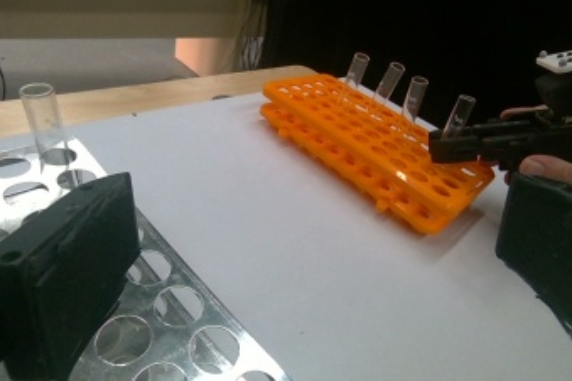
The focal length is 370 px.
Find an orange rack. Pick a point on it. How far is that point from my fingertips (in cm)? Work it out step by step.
Where the fingertips would meet: at (310, 185), depth ≈ 11.2 cm
Orange rack: at (353, 134), depth ≈ 36.9 cm
Ahead = object depth - fingertip depth = 36.9 - 11.2 = 25.7 cm
Right of the fingertips ≈ 6.6 cm
Down from the fingertips ≈ -4.7 cm
Straight-line distance = √(ahead² + right² + down²) = √(25.7² + 6.6² + (-4.7)²) = 26.9 cm
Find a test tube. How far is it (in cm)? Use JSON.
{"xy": [456, 123], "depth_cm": 34.3}
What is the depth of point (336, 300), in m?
0.26
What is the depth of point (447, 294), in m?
0.29
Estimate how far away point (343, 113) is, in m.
0.40
